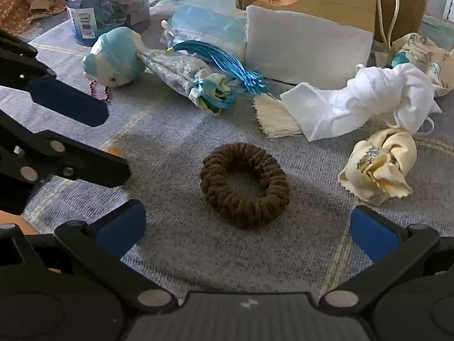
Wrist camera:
**Question:** To swap the places of the cream scrunchie at pixel (379,164) and the brown knitted scrunchie at pixel (247,212), which way in the image must the cream scrunchie at pixel (379,164) move, left or right?
**Answer:** left

**Question:** If the gripper were directly over the brown knitted scrunchie at pixel (247,212) but should be over the cream scrunchie at pixel (379,164), which way should it shift to correct the error, right or left?
**Answer:** right

